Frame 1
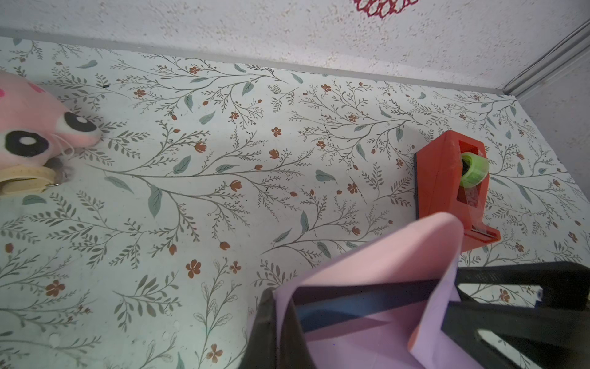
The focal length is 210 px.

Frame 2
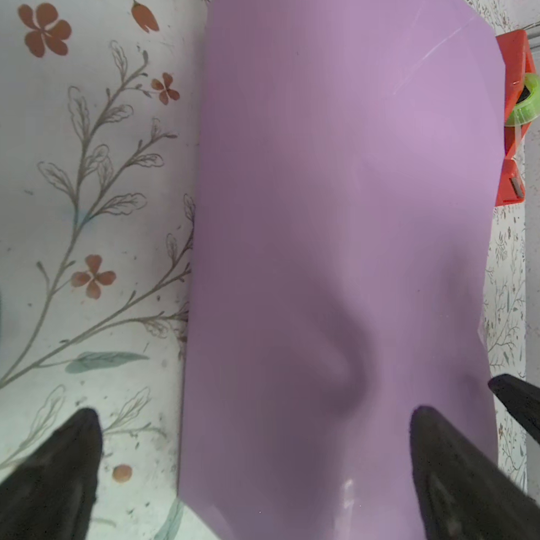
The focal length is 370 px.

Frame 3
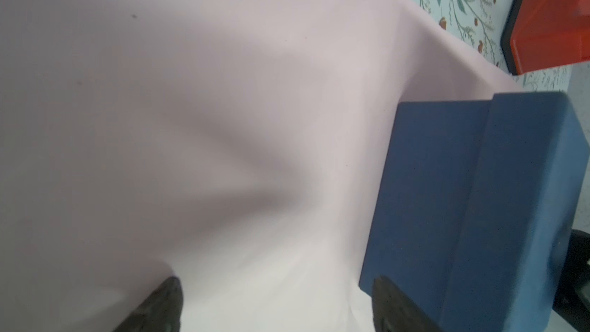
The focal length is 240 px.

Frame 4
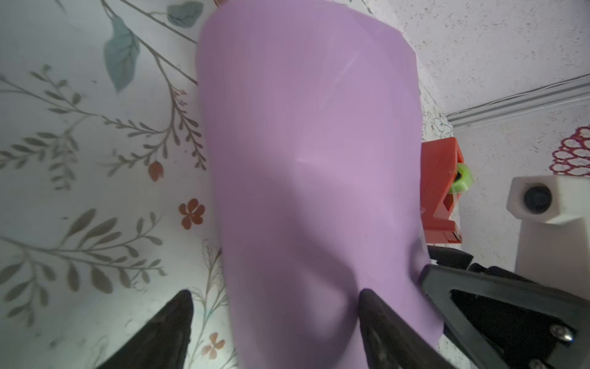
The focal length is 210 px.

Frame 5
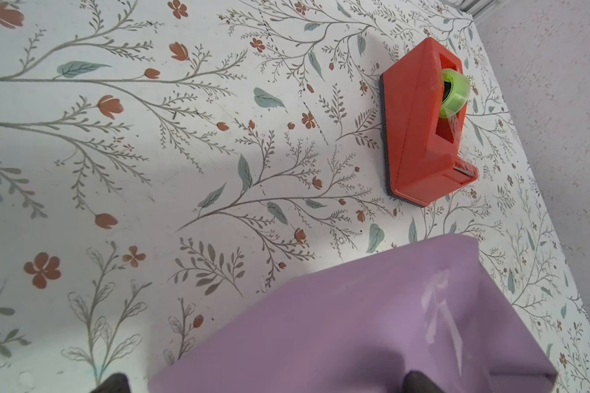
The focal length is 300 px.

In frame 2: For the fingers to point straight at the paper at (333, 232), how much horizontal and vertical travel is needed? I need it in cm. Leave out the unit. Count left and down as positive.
(-2.3, -3.3)

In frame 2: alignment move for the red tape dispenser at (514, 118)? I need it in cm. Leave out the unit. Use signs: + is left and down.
(-23.1, -1.3)

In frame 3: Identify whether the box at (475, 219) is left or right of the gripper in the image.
right

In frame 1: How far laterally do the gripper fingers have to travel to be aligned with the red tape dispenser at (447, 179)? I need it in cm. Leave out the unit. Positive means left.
-23.3

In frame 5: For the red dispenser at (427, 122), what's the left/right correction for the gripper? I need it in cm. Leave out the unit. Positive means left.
-16.1

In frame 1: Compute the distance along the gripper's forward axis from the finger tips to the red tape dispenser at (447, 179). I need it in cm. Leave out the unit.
18.7

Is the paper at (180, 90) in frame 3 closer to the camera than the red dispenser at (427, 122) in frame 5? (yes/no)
Yes.

